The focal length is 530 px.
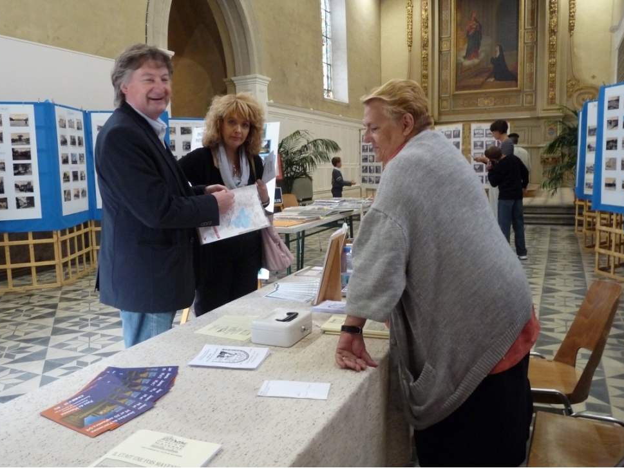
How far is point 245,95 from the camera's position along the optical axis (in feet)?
8.41

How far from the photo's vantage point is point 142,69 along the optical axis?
189cm

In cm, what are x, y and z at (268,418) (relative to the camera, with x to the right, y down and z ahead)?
(-11, 46, 132)

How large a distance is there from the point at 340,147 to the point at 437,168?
13.8 m

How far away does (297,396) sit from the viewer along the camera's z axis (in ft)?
4.74

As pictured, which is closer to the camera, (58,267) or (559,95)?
(58,267)

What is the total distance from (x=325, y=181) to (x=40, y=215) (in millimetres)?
8830

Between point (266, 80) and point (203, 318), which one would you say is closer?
point (203, 318)

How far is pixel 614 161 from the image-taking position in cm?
547

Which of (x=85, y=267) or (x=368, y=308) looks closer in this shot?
(x=368, y=308)

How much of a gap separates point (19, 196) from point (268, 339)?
488cm

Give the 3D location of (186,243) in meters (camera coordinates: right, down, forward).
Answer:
(-0.49, 0.03, 2.05)

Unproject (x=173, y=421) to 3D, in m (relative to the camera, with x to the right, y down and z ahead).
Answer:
(-0.34, 0.46, 1.31)

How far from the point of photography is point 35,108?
219 inches

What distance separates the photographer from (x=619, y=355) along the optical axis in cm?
384

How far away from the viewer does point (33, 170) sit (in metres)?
5.68

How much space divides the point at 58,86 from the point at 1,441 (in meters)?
6.54

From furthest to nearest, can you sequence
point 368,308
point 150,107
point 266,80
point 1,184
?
point 266,80
point 1,184
point 150,107
point 368,308

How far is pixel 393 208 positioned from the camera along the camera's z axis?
1464mm

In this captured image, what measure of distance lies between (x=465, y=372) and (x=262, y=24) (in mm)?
10746

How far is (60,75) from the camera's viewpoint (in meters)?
6.74

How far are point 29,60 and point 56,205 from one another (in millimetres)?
1927

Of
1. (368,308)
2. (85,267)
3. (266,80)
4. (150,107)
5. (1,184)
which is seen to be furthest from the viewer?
(266,80)
